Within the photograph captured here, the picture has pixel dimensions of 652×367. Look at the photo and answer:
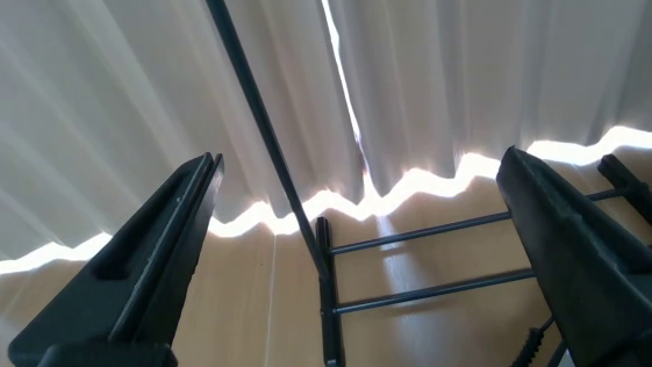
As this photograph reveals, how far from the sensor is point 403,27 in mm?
801

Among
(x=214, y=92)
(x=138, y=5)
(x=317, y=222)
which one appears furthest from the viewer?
(x=317, y=222)

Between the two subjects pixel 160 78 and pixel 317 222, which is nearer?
pixel 160 78

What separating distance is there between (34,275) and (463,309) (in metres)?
1.342

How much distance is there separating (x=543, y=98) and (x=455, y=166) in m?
0.271

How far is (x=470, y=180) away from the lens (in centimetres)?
107.5

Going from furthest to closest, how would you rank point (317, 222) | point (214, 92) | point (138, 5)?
point (317, 222)
point (214, 92)
point (138, 5)

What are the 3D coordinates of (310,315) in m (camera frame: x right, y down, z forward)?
(-0.038, 0.312, 0.915)

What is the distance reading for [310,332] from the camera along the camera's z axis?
884mm

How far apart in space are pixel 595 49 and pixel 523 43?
17.5cm

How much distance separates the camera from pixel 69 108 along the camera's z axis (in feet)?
2.979

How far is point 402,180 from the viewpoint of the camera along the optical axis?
1098 millimetres

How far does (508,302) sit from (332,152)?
0.540 meters

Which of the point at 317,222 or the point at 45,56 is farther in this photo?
the point at 317,222

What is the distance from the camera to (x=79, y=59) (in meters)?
0.847

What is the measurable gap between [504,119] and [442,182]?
0.237 m

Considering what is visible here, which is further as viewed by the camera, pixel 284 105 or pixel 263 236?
pixel 263 236

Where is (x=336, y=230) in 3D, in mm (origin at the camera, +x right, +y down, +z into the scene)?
(26, 131, 1084)

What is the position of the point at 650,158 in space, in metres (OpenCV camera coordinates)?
(0.832, -0.064, 0.970)

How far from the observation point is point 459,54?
2.782 ft

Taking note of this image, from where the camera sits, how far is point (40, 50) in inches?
32.10

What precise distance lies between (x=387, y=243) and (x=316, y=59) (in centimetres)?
48.8

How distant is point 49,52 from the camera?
823 mm
